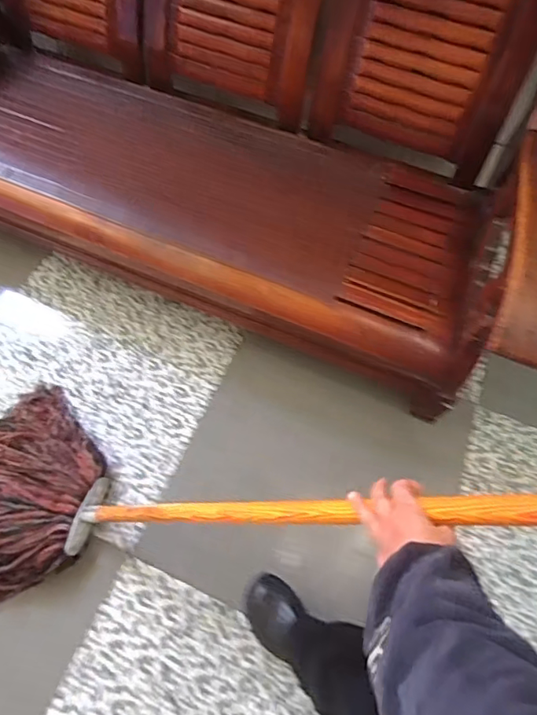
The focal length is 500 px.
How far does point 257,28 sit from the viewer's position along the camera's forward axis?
1.048 metres

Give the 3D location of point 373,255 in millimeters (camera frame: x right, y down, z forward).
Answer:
(231, -241, 1064)

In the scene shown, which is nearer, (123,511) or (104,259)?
(123,511)

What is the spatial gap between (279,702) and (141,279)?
33.72 inches

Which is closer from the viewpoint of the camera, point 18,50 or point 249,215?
point 249,215

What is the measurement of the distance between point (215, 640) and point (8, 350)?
0.780 m

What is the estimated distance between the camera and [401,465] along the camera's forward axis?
1.175 metres

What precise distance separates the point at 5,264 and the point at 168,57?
798 millimetres

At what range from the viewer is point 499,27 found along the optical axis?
89.8cm

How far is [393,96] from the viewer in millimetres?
1051

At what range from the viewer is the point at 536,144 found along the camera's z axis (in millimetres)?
942

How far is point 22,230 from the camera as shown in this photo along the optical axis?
1.203m

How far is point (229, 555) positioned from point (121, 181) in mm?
845

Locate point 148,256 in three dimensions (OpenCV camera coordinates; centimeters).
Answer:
(-26.1, -23.8, 106.3)

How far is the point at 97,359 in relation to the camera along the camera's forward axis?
48.75 inches

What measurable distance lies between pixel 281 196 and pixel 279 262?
0.203m

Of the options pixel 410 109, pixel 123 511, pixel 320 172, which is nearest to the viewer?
pixel 123 511

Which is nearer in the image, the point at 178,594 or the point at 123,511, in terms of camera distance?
the point at 123,511

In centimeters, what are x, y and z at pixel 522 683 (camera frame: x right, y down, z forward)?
(13.7, 16.7, 30.5)

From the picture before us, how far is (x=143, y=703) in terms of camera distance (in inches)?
39.36

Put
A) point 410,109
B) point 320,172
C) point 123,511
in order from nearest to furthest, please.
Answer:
point 123,511
point 410,109
point 320,172

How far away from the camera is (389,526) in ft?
1.833

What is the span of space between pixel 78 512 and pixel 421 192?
3.367 feet
